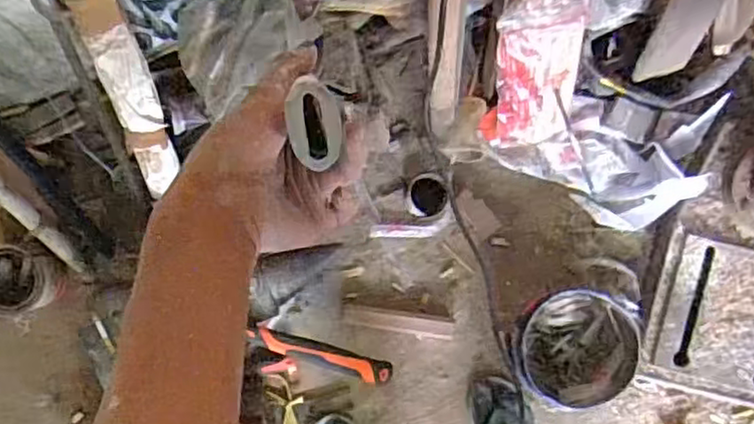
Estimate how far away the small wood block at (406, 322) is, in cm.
112.7
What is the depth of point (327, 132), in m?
0.314
